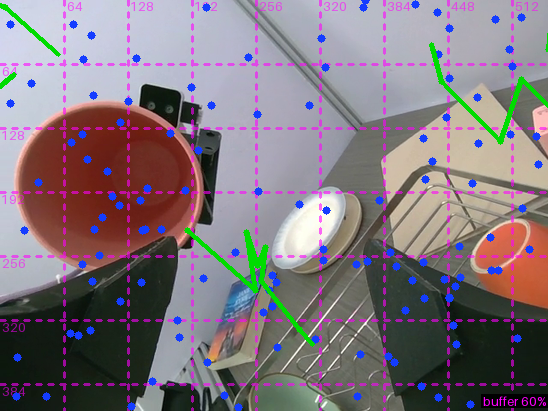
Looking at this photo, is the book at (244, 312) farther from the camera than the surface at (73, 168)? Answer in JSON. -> {"answer": true}
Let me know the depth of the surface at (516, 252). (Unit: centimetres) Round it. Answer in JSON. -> {"answer_cm": 26}
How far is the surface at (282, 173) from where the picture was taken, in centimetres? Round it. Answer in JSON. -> {"answer_cm": 88}
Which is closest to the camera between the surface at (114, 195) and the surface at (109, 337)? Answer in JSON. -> {"answer": "surface at (109, 337)"}
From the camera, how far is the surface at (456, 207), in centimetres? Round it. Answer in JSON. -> {"answer_cm": 49}
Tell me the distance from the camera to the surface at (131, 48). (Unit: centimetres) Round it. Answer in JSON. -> {"answer_cm": 72}
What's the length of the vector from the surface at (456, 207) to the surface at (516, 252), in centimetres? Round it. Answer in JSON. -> {"answer_cm": 25}
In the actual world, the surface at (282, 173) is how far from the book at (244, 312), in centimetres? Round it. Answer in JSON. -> {"answer_cm": 36}
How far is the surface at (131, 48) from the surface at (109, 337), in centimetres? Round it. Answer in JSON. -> {"answer_cm": 78}
